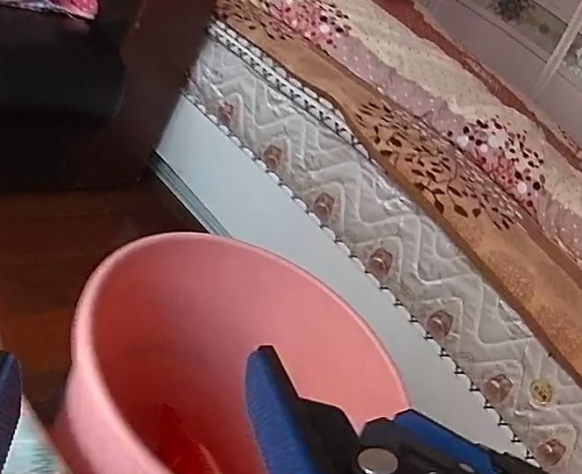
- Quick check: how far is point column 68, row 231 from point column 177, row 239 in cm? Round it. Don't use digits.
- Seventy-nine centimetres.
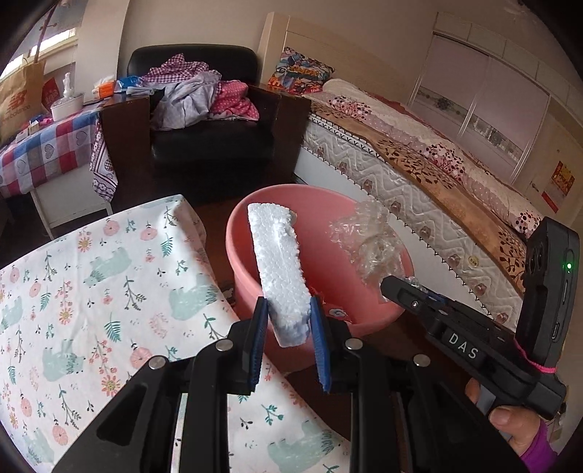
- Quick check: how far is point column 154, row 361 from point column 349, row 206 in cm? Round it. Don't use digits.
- Thirty-two centimetres.
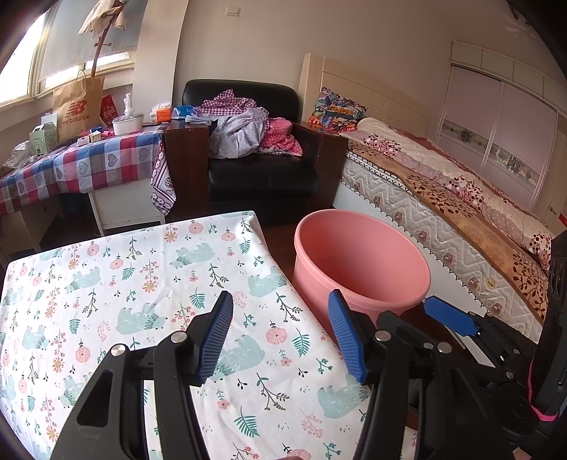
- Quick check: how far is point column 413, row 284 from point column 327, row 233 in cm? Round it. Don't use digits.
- Eighteen centimetres.
